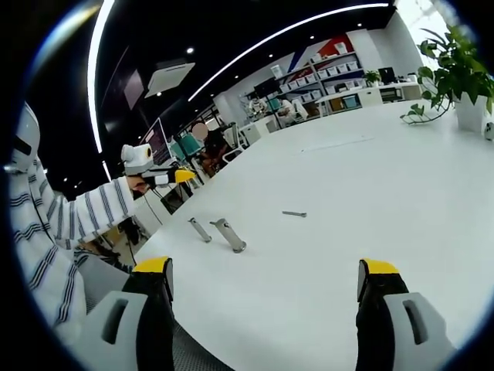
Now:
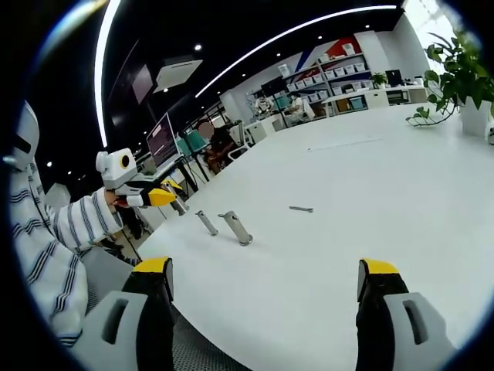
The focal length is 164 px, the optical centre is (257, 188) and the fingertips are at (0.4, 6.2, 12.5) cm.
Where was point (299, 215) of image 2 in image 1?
[292, 220]
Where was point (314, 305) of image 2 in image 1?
[310, 311]
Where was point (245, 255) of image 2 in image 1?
[239, 261]
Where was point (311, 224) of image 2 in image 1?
[305, 228]
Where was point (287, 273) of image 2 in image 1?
[282, 280]
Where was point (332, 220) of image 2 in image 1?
[326, 224]
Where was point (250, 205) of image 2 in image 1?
[244, 210]
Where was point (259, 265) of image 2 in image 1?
[253, 272]
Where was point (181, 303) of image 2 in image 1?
[177, 311]
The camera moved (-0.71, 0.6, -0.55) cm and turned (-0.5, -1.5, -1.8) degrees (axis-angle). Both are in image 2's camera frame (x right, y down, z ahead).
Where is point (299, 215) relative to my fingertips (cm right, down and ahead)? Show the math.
Match in image 1: (292, 220)
Lens distortion: small
With the camera's turn undone = (292, 220) rotated by (0.5, 1.5, 1.8) degrees = (295, 220)
Shift in y = 220 - 215 = 5 px, too small to triangulate
Depth ~ 28.3 cm
Right of the camera ~ 7.4 cm
Down from the camera ~ 4.7 cm
Offset = (right, down, depth) - fingertips = (7.4, 4.7, 28.3) - (0.4, 6.2, 12.5) = (7.0, -1.5, 15.8) cm
Between the fingers? no
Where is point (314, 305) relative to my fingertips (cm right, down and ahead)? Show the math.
Match in image 1: (310, 311)
Lens distortion: too large to triangulate
Depth ~ 13.5 cm
Right of the camera ~ 6.1 cm
Down from the camera ~ 12.5 cm
Offset = (right, down, depth) - fingertips = (6.1, 12.5, 13.5) - (0.4, 6.2, 12.5) = (5.7, 6.3, 1.0) cm
Between the fingers? no
